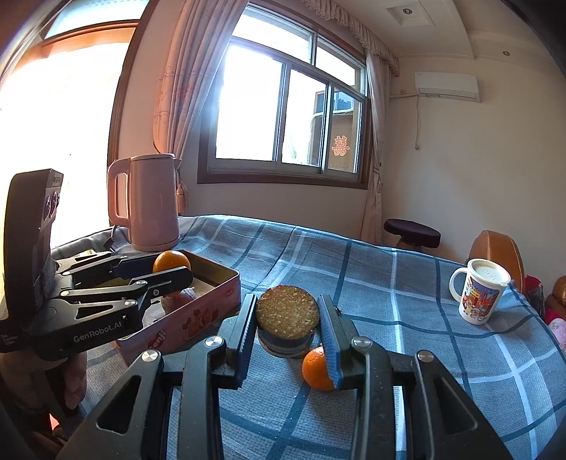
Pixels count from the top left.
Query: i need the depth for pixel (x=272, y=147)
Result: Estimated at 60.3 in.
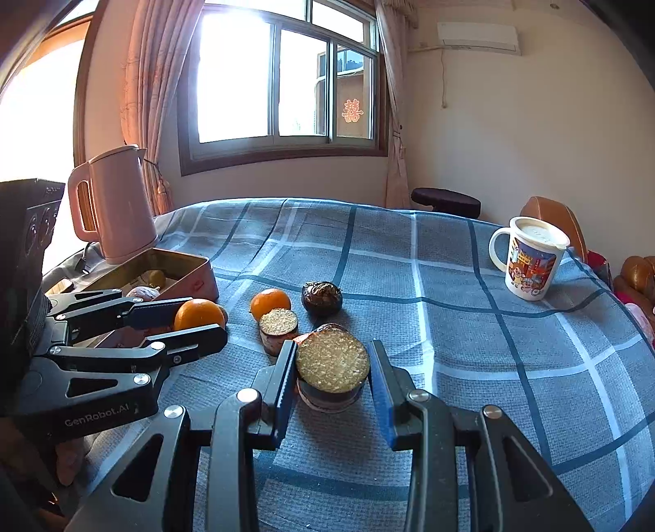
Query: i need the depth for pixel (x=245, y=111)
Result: Estimated at 46.3 in.
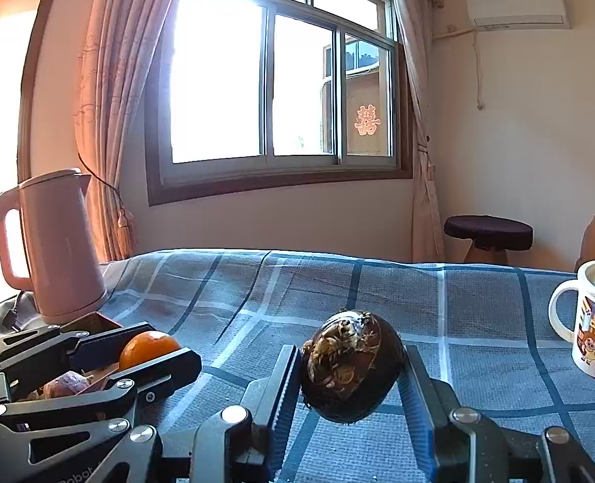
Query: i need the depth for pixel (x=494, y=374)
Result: Estimated at 9.1 in.
